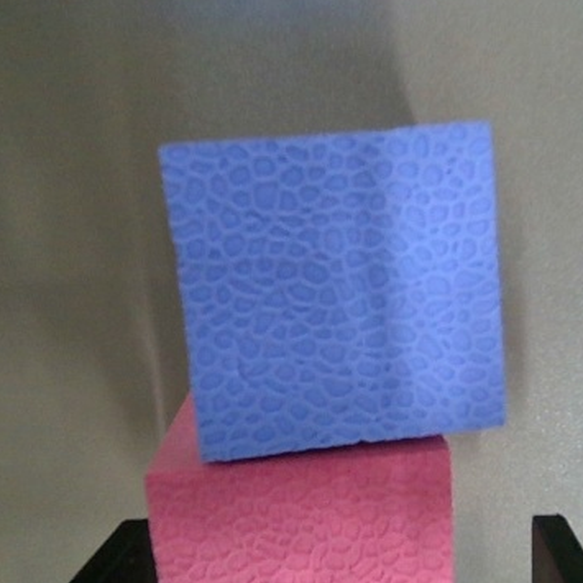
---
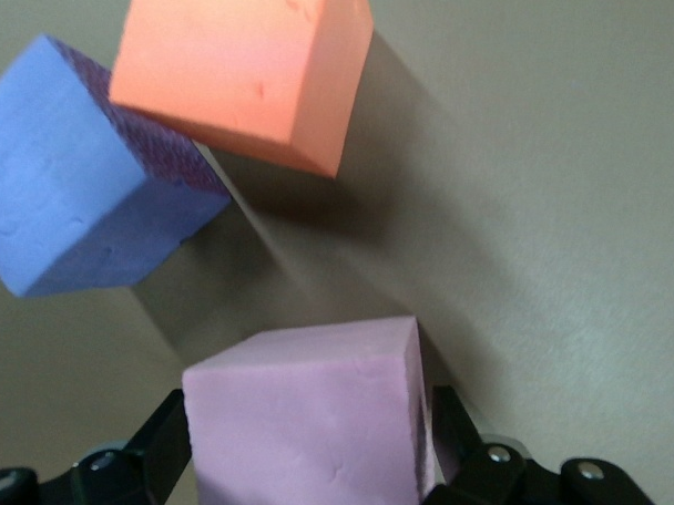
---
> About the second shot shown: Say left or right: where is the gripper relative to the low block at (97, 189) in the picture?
right
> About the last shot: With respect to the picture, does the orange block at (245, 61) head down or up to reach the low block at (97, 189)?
down
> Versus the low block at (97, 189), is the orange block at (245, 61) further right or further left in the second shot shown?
right
